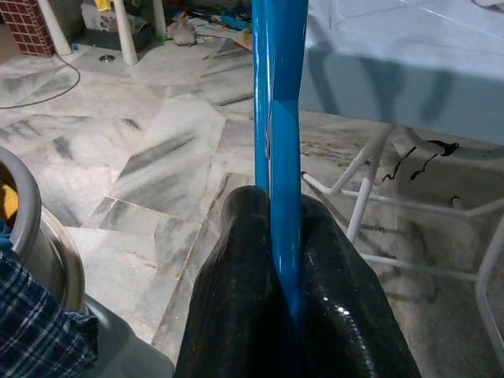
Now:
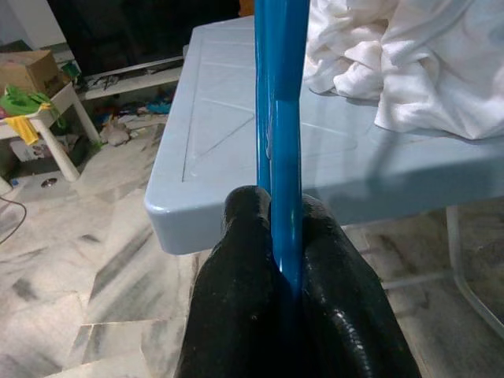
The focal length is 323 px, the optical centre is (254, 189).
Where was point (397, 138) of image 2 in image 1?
out of view
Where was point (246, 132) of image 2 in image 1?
[398, 18]
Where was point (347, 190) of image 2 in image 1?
out of view
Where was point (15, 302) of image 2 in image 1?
[53, 155]
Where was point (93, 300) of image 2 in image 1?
[121, 178]
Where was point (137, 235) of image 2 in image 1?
[177, 136]
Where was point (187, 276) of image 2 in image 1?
[213, 189]
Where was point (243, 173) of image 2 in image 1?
[402, 47]
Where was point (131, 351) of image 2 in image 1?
[144, 234]
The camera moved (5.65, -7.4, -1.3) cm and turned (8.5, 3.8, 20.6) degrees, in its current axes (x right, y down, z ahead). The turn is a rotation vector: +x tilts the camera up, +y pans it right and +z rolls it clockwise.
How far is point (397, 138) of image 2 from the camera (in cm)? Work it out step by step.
In image 1: out of view, so can't triangulate
Depth ≈ 24.2 cm
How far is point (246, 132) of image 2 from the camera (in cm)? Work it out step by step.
In image 1: (398, 18)
Lens distortion: small
With the camera's turn undone = (398, 18) rotated by (-8.5, -3.8, -20.6) degrees = (310, 46)
Parallax in y = 46 - 132 = -86 px
Pixels from centre = 46 - 189 = -143 px
Depth = (focal length * move down - pixels from centre * move ahead) / parallax = (323 * (-7.4) - (-143) * (-1.3)) / (-86) = (-2390.2 - 185.9) / (-86) = -2576.1 / (-86) = 30.0 cm
